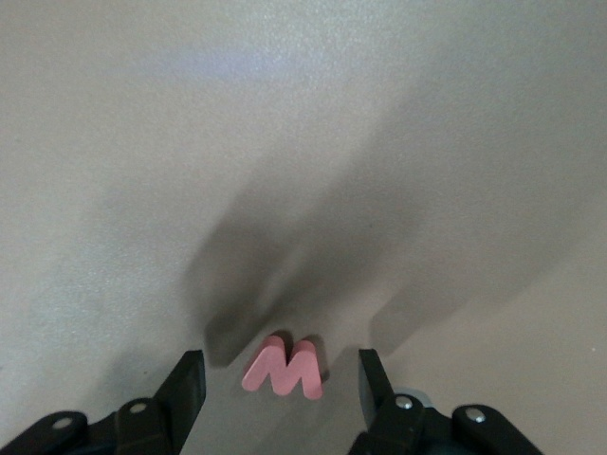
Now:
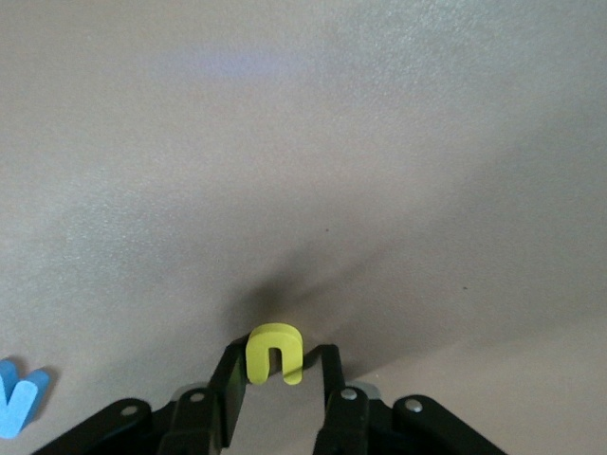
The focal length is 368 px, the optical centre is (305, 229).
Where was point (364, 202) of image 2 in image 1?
[17, 337]
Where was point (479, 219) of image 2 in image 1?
[122, 318]
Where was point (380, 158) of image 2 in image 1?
[8, 300]
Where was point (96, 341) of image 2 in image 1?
out of view
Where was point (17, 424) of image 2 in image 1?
out of view
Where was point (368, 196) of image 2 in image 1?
[17, 332]
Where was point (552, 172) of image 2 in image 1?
[159, 260]
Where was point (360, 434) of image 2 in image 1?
on the gripper
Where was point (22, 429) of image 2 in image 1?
out of view
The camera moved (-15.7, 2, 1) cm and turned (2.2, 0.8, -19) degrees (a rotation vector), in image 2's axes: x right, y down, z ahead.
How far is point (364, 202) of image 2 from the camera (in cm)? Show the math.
Match in image 1: (17, 337)
Lens distortion: small
Without the rotation = (17, 337) rotated by (-2.2, -0.8, 19) degrees = (-16, 251)
Shift in x = -16 − 364 = -380 px
Pixels from centre = -16 − 305 = -321 px
Depth = (focal length × move right − pixels from centre × move ahead) ÷ shift = (368 × (-15.7) − (-321) × 1) ÷ (-380) = (-5777.6 − (-321)) ÷ (-380) = -5456.6 ÷ (-380) = 14.4 cm
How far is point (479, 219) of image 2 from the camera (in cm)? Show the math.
Match in image 1: (122, 318)
Lens distortion: small
Without the rotation = (122, 318) rotated by (-2.2, -0.8, 19) degrees = (93, 267)
Shift in x = 93 − 479 = -386 px
Pixels from centre = 93 − 305 = -212 px
Depth = (focal length × move right − pixels from centre × move ahead) ÷ shift = (368 × (-15.7) − (-212) × 1) ÷ (-386) = (-5777.6 − (-212)) ÷ (-386) = -5565.6 ÷ (-386) = 14.4 cm
